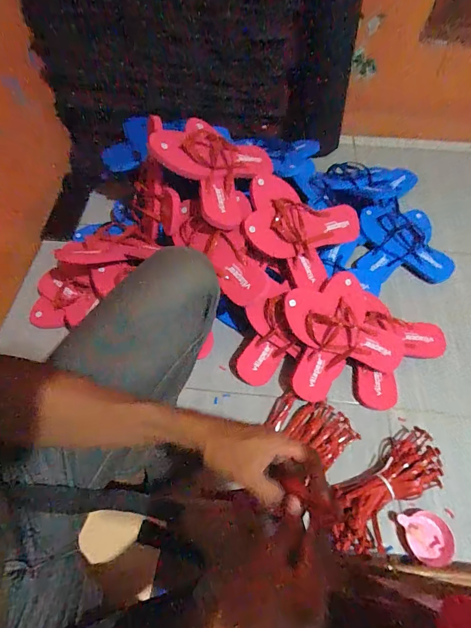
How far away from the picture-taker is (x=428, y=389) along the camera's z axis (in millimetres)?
701

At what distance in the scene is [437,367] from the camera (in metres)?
0.724

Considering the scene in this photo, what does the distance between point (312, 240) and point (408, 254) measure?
0.282m

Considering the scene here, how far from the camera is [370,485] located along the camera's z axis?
1.893 ft

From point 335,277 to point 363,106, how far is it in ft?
2.178

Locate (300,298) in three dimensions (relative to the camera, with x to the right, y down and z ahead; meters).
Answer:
(0.119, -0.030, 0.649)

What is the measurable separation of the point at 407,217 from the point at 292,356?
451 millimetres

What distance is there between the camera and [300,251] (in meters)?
0.664

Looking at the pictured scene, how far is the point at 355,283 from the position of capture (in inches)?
26.83

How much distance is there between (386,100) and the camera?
1012mm

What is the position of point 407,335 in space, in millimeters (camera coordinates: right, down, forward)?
(341, 42, 706)

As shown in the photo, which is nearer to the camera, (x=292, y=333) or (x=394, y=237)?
(x=292, y=333)

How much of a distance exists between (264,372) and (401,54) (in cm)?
89.3

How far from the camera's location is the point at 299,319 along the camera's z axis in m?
0.663

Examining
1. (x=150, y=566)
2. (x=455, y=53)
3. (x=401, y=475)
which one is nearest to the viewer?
(x=150, y=566)

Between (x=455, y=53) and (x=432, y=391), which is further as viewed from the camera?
(x=455, y=53)

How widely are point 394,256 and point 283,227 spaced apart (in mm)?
328

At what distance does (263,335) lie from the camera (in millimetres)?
679

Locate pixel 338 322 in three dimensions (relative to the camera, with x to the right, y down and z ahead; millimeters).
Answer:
(182, 14, 631)

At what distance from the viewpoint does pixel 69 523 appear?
0.379 metres

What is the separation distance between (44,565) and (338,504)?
0.407 m

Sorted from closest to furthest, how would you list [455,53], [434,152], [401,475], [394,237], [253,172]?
[401,475] → [253,172] → [394,237] → [455,53] → [434,152]

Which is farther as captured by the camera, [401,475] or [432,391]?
[432,391]
